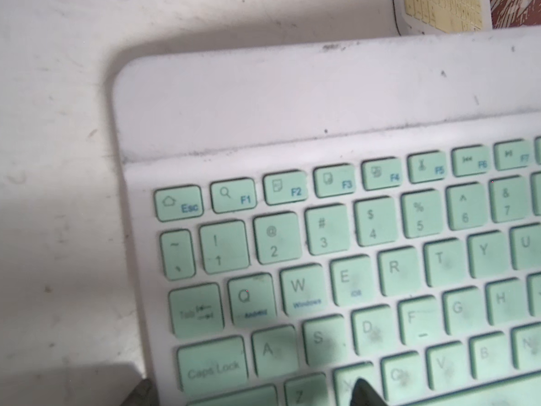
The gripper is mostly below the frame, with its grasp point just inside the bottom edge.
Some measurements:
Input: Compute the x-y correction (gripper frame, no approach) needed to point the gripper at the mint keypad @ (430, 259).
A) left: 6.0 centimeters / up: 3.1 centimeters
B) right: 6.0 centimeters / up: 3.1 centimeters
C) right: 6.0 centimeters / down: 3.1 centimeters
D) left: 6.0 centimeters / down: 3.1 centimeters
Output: B)
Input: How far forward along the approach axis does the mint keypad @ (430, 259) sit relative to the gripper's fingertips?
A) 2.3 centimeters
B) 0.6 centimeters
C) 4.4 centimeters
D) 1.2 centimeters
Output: A)
